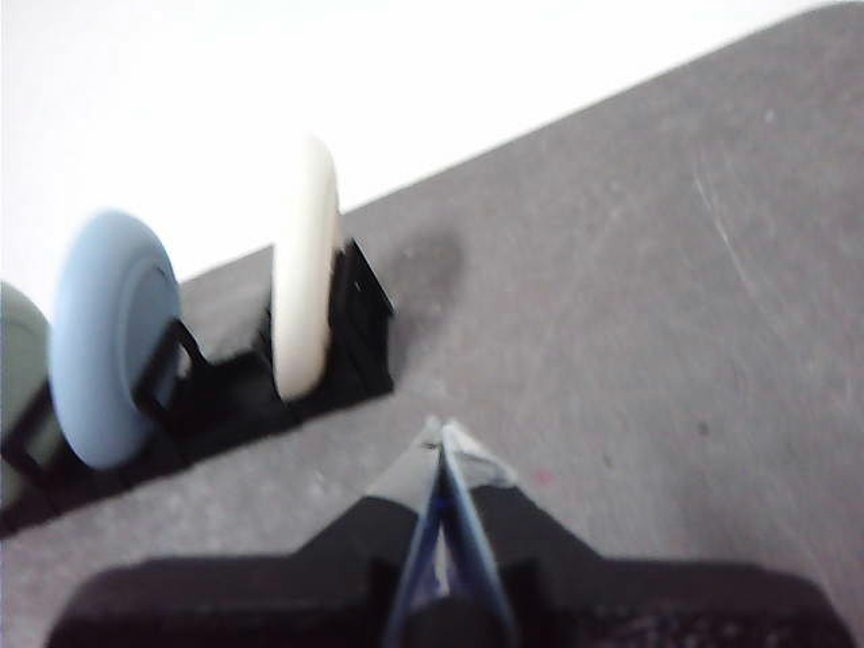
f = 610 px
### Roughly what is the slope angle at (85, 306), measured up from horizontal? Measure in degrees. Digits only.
89

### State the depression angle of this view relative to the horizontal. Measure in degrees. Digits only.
32

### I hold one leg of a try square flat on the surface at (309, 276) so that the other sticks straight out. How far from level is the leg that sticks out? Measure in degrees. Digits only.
4

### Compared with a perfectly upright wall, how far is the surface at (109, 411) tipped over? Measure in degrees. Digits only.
27

